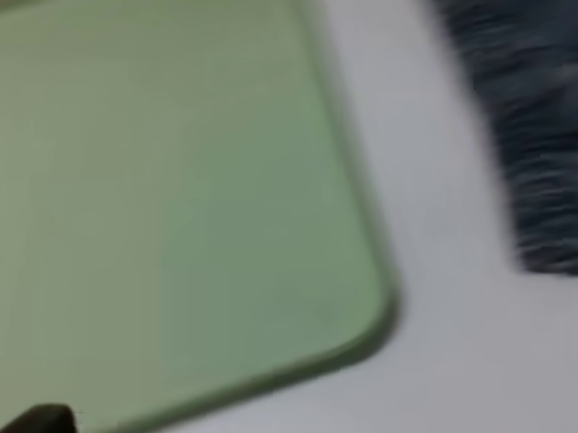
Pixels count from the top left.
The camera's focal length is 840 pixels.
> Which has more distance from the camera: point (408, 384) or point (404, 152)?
point (404, 152)
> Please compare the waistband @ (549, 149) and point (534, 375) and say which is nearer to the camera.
point (534, 375)
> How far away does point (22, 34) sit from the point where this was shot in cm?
56.1 centimetres
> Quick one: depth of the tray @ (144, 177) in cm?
44.8 centimetres
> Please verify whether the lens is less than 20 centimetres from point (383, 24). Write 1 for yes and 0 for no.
0
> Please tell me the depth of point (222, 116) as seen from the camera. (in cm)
46.4 centimetres
